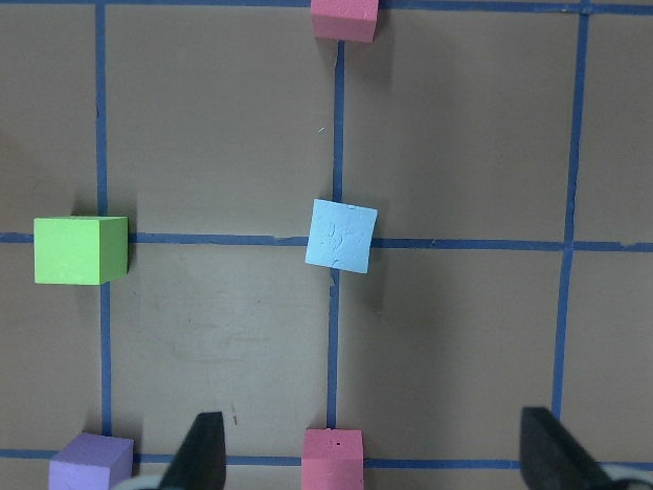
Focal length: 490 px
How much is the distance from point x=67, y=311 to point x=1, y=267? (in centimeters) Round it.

8

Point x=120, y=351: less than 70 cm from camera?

Yes.

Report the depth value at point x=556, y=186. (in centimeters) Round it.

49

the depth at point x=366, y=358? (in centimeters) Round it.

51

